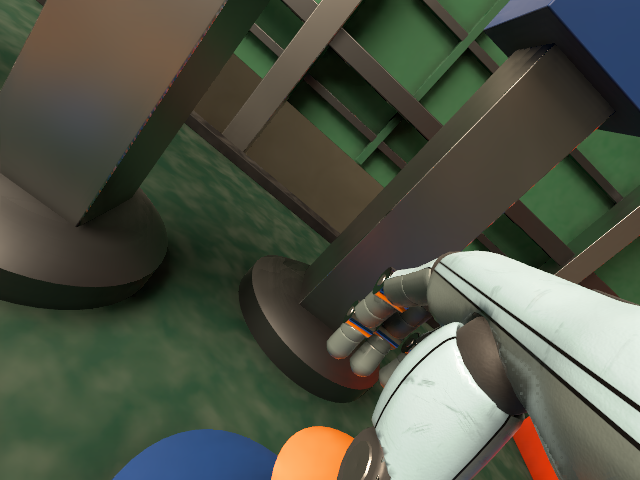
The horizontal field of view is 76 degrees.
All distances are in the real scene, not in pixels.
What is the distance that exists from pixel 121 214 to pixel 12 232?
107mm

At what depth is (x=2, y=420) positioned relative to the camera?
10.03 inches

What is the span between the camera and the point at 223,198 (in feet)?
2.409

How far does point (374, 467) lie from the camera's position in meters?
0.105

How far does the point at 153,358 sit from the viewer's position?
1.210 feet

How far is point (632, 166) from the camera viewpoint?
1550 millimetres

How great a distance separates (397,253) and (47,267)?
0.353m

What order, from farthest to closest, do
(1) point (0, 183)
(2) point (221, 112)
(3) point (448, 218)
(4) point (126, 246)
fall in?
(2) point (221, 112) → (3) point (448, 218) → (4) point (126, 246) → (1) point (0, 183)

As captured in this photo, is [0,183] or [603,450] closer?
[603,450]

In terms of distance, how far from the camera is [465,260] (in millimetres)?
131

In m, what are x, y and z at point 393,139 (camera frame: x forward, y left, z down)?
(1.561, -0.282, -0.386)

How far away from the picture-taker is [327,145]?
11.844 ft

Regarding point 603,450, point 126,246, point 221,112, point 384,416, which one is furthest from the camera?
point 221,112

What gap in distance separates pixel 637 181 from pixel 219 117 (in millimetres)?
3032

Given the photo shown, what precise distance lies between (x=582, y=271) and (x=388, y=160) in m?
0.860

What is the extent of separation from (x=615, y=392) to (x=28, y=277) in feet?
1.183

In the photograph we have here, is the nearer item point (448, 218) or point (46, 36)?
point (46, 36)

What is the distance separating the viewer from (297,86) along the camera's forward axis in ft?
4.766

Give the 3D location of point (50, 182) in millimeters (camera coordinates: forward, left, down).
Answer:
(336, 223, -48)

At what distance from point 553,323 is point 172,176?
65.7cm

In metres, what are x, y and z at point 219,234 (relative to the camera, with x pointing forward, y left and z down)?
(0.625, 0.155, -0.008)

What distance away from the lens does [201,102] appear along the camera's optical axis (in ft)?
11.598
